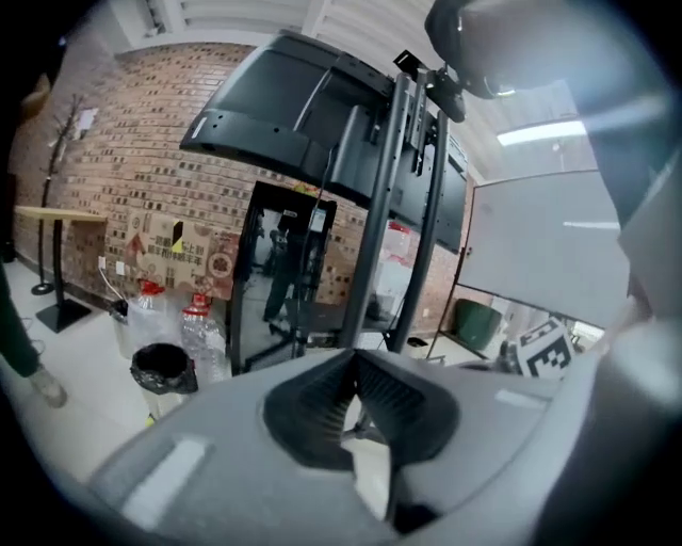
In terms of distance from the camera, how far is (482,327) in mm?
1813

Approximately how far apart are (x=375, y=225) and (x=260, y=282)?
0.516 metres

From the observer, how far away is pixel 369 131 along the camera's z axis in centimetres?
37.0

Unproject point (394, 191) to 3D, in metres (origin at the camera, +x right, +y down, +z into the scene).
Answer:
(0.147, -0.242, 0.442)

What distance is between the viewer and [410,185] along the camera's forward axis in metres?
0.469

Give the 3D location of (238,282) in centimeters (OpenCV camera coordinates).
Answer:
(-42.8, 3.9, 57.1)

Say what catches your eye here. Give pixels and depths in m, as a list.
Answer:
- stand [372, 213]: 0.336 m

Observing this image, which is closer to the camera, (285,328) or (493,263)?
(285,328)

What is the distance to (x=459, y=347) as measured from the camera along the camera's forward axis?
190.5cm

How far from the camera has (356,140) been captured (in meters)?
0.364

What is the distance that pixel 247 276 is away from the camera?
1.920 ft

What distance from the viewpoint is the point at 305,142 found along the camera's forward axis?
1.039 ft

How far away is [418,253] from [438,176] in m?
0.249

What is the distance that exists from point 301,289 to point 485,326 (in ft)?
8.270

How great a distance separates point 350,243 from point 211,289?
35.58 inches

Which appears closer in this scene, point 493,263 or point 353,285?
point 353,285

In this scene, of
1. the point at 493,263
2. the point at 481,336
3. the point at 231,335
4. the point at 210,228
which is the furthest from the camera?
the point at 481,336

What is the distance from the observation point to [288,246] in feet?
2.093
